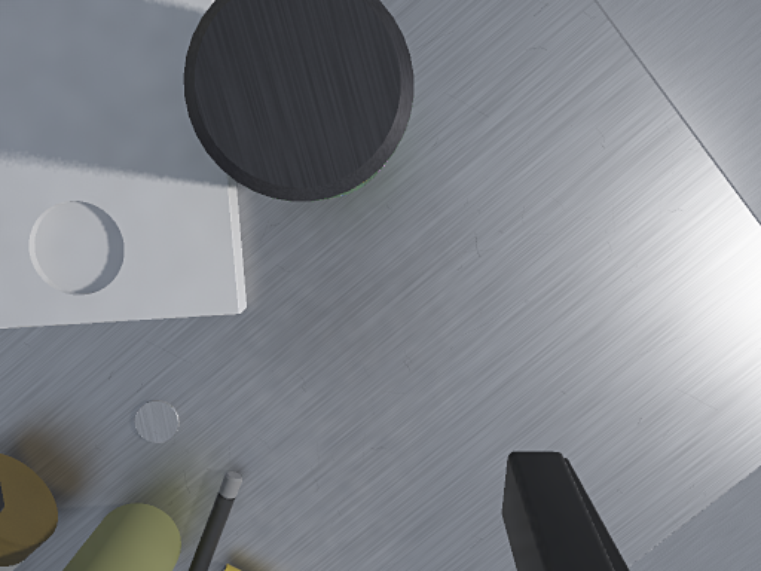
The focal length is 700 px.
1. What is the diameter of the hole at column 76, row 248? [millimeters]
41 mm
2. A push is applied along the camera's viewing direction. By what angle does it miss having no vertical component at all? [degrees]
82°
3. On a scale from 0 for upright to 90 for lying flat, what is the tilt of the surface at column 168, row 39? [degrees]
90°
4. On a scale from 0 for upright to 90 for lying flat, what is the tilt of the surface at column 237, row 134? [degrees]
90°
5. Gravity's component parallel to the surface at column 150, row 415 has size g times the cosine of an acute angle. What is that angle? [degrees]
90°
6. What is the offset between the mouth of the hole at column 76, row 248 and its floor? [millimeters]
5 mm
